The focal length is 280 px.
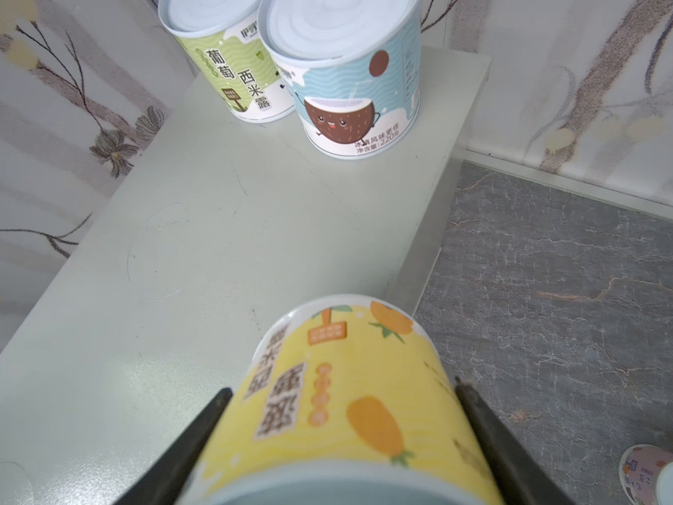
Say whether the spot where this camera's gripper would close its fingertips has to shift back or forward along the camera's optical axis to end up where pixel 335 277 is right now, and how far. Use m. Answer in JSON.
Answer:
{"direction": "forward", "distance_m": 0.055}

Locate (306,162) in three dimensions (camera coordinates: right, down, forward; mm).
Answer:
(-18, -53, 179)

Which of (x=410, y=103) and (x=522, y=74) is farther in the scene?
(x=522, y=74)

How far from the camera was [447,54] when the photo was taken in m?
0.18

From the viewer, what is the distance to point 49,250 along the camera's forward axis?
0.63 meters

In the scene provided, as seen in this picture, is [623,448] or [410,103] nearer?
[410,103]

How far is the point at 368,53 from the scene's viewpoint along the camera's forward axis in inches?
4.45

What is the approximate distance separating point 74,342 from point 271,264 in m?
0.13

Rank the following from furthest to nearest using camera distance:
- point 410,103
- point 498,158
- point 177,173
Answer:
point 498,158, point 177,173, point 410,103

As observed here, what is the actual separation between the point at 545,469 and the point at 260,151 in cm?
49.7

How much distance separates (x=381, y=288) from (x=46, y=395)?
20.5 centimetres

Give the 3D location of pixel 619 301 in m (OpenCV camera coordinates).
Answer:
(0.411, 0.067, 0.405)

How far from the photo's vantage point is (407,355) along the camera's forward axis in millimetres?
77

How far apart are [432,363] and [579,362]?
460 mm

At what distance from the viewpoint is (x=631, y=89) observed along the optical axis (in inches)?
13.59

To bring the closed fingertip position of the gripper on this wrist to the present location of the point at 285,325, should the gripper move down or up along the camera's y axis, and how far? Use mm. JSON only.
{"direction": "up", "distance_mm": 25}

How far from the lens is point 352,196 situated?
0.16 m

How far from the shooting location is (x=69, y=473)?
0.16m

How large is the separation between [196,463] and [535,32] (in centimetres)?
50.3

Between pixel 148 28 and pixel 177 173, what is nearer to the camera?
pixel 177 173

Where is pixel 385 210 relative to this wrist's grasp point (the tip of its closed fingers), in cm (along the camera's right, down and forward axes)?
(2.6, -6.9, 5.9)

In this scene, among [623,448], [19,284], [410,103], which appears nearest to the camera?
[410,103]

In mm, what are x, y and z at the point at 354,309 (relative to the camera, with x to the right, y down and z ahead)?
(6, 17, 92)

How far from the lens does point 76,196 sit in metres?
0.63

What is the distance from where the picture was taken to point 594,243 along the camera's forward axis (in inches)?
17.13

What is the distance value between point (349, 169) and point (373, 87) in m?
0.05

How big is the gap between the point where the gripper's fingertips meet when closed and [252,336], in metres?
0.07
